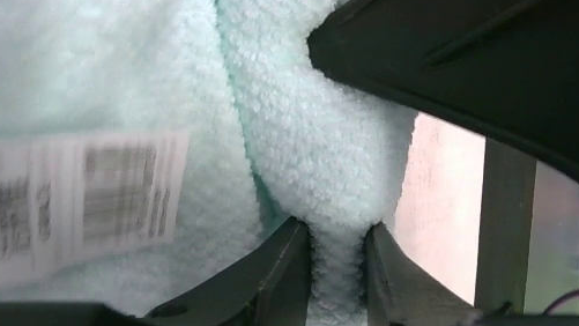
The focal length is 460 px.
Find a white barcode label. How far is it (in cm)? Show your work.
Pixel: (69, 199)
Endpoints: (81, 136), (88, 259)
Span in the image = sqrt((88 - 81)^2 + (259 - 136)^2) = 123 px
Actual span ≈ 3.0 cm
Distance from the camera = focal length * actual span / span in the image = 460 * 3.0 / 123 = 11.2 cm
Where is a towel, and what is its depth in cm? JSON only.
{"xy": [180, 36], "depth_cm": 11.9}
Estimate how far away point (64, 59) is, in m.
0.10
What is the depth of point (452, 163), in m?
0.27
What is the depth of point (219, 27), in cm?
12.6
